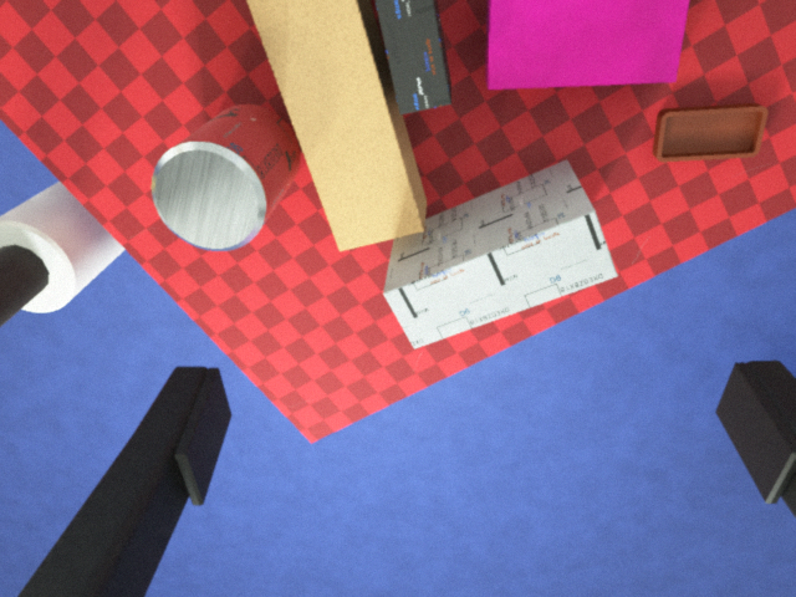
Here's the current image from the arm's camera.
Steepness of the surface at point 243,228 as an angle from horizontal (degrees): 1
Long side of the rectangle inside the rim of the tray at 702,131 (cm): 6.5
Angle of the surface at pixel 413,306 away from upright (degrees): 90
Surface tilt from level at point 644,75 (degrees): 0
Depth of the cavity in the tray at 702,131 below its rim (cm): 0.8
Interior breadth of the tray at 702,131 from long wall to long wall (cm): 3.0
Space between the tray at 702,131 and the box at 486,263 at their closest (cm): 5.9
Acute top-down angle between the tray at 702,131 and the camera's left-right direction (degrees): 5
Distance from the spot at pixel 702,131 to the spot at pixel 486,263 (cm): 19.7
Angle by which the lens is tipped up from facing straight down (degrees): 30
